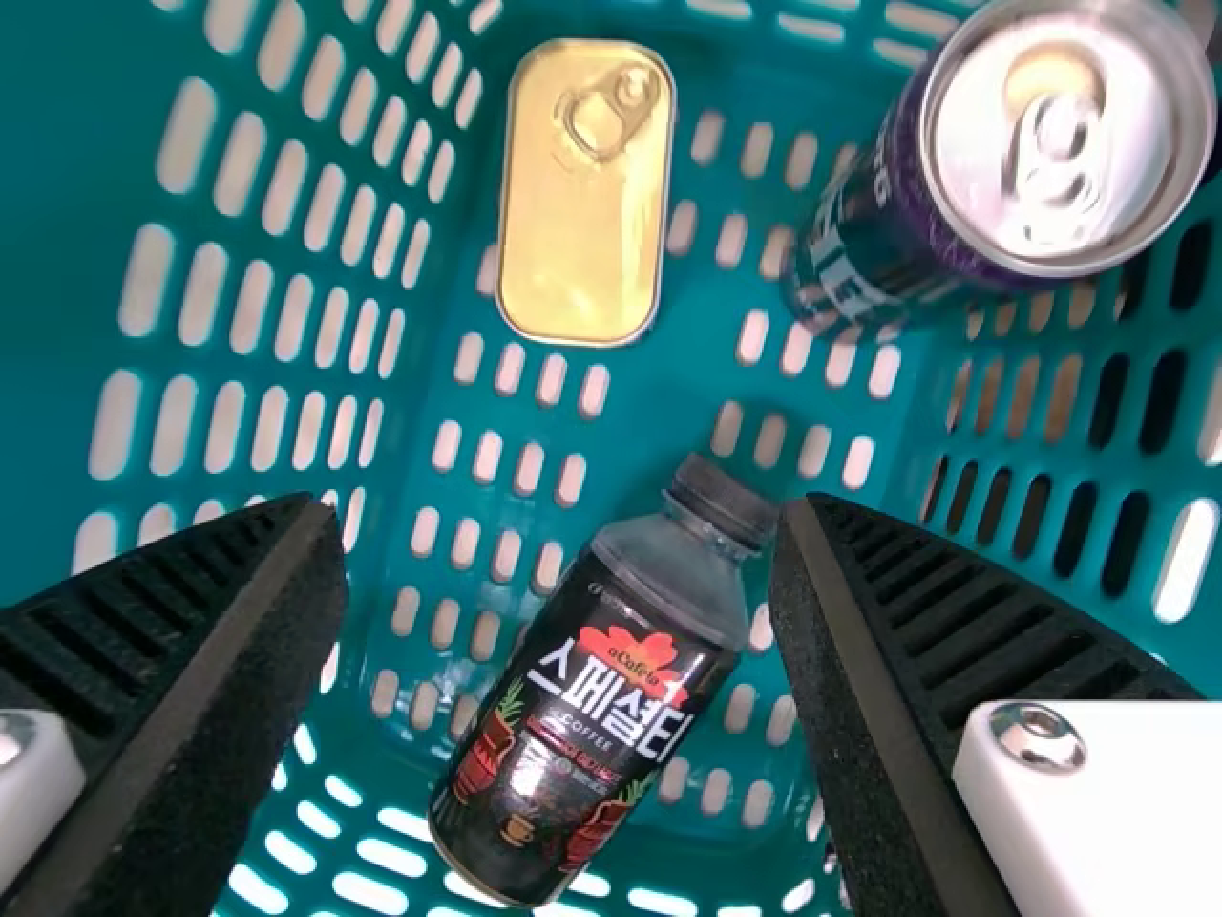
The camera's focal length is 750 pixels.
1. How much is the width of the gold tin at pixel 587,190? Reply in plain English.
The physical width of the gold tin at pixel 587,190 comes out to 5.6 centimeters.
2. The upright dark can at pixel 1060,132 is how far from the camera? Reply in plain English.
In this image, the depth of the upright dark can at pixel 1060,132 is roughly 14.3 centimeters.
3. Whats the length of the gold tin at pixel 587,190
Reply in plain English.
The estimated length of the gold tin at pixel 587,190 is 10.1 centimeters.
